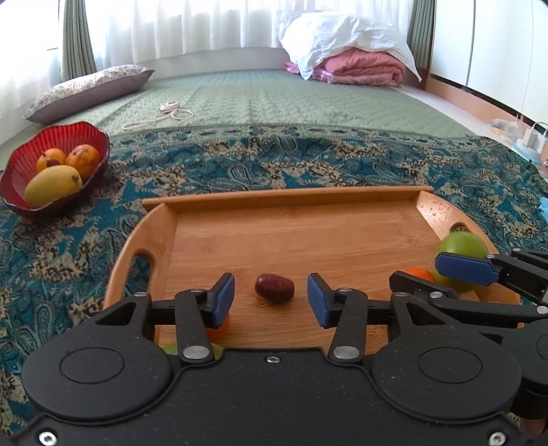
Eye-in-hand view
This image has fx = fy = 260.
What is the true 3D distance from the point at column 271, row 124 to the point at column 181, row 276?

roughly 0.412 m

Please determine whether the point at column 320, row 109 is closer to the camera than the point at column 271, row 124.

no

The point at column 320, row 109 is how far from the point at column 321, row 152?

roughly 0.317 m

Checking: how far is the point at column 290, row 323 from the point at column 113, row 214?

roughly 0.245 m

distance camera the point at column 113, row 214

roughly 0.275 m

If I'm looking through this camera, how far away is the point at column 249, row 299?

roughly 0.199 m

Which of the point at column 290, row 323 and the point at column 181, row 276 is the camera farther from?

the point at column 181, row 276

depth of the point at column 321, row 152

roughly 0.431 m

